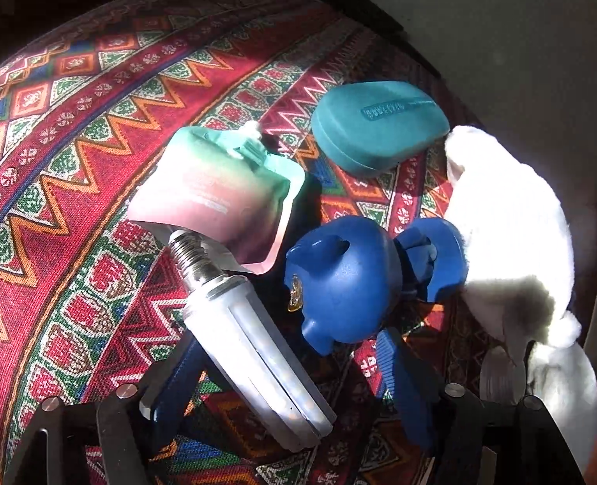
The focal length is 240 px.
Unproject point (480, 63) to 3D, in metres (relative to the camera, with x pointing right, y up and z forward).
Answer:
(0.288, 0.284, 0.263)

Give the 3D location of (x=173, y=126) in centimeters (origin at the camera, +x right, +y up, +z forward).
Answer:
(-6.9, 6.5, 12.4)

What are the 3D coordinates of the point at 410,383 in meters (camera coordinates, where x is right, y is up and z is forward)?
(0.038, -0.047, 0.073)

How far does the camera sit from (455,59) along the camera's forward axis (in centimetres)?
28.1

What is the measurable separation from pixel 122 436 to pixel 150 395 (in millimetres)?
17

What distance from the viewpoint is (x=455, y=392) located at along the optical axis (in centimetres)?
6.4

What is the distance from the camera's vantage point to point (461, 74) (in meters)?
0.297

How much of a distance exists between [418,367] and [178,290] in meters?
0.100

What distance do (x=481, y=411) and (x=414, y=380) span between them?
0.089 feet

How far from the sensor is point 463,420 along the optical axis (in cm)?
5.1

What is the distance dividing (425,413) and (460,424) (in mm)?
12

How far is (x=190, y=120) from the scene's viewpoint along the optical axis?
0.129 meters

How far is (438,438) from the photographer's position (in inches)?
1.97

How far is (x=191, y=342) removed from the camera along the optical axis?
8.5 cm

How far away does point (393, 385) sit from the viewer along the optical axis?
0.281ft

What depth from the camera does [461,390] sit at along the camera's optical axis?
0.210 feet
